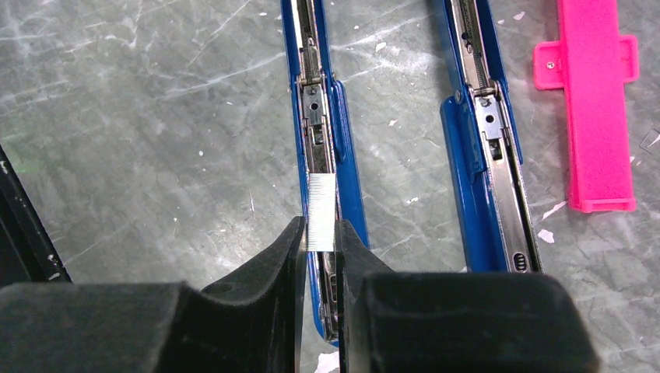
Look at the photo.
For the surface at column 123, row 305 versus the surface at column 328, row 184, the deeper object is the surface at column 328, row 184.
When the surface at column 634, row 52 and the surface at column 309, row 229 are compared by camera distance, the farther is the surface at column 634, row 52.
The surface at column 292, row 128 is farther from the camera than the surface at column 591, row 211 by 4.0 centimeters.
Measured point to point, the surface at column 458, row 238 and the surface at column 328, row 184 are 8.8 centimeters apart.
The surface at column 458, row 238 sits 18.9 centimeters from the camera.
The real-world distance between the surface at column 634, row 52 and the surface at column 123, row 305 is approximately 24.3 centimeters.
As the crow flies, the surface at column 309, row 229 to the surface at column 292, row 128 is 8.4 centimeters.
